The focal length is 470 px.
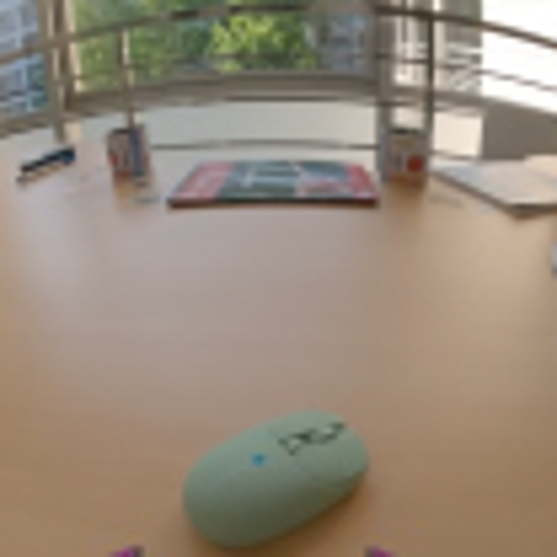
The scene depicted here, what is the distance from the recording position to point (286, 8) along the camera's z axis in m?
1.716

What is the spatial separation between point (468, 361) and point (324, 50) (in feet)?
6.053

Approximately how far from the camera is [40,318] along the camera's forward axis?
1.281 feet

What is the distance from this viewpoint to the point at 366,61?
183.2 cm

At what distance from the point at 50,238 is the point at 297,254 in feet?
1.058

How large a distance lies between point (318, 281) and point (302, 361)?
115 millimetres

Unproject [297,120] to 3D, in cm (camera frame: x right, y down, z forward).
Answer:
(8.7, -70.4, 198.6)

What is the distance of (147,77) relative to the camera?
1.970 m

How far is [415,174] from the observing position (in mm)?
654

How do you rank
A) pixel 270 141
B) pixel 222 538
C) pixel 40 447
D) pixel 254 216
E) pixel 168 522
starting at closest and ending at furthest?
pixel 222 538, pixel 168 522, pixel 40 447, pixel 254 216, pixel 270 141

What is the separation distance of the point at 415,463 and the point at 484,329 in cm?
16.2

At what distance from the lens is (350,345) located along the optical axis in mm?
341

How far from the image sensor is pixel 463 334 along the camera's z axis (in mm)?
353

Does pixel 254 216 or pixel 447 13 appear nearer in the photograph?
pixel 254 216

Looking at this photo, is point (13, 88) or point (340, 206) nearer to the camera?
point (340, 206)

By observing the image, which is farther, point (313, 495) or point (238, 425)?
point (238, 425)

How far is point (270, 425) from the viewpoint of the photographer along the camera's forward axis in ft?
0.773

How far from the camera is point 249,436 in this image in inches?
8.93

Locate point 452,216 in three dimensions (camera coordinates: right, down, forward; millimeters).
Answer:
(222, -87, 573)

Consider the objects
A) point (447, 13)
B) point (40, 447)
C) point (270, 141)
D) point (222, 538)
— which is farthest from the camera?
point (270, 141)

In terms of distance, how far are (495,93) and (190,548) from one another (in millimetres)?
2116

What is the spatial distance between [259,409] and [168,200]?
1.339ft

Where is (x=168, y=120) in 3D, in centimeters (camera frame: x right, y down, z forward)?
(-48.4, -74.9, 204.3)
